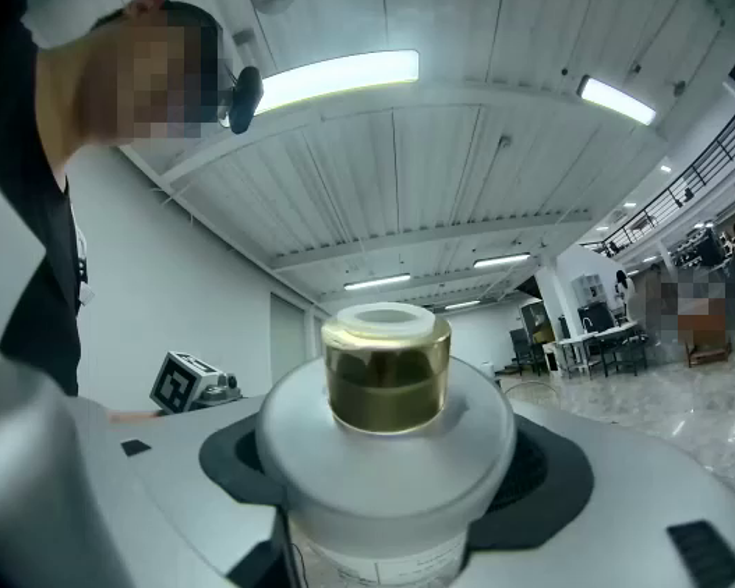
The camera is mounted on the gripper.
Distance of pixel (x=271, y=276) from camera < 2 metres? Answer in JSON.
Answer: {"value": false}
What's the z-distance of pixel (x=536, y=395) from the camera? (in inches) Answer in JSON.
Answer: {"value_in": 115.4}
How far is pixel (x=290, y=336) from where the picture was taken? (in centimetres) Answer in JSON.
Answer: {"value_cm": 419.6}
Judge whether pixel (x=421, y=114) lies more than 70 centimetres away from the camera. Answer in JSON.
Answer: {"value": true}
